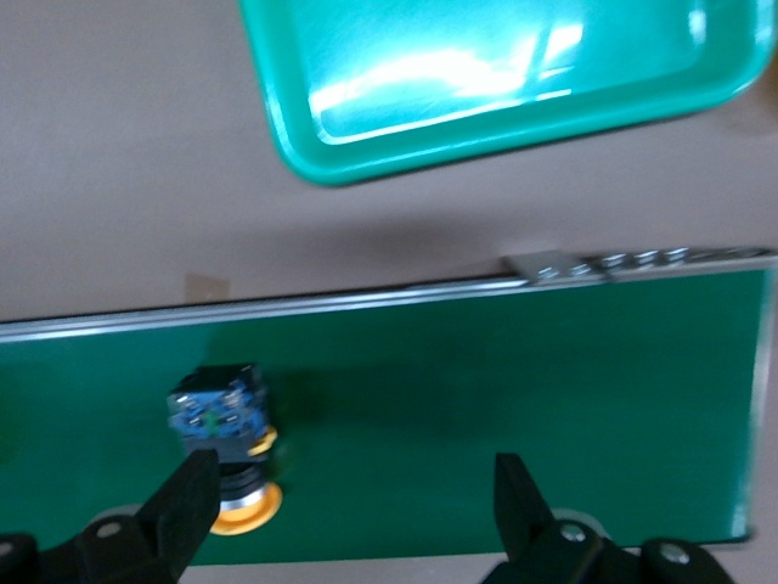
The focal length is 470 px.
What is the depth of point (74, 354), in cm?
23.7
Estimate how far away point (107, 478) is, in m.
0.257
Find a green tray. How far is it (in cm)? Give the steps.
Pixel: (379, 88)
Opposite edges: (263, 91), (738, 91)
Span in the image = 738 - 263 = 475 px
True span: about 23.9 cm
Distance = focal length * true span / span in the image = 470 * 23.9 / 475 = 23.6 cm
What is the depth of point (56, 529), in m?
0.268
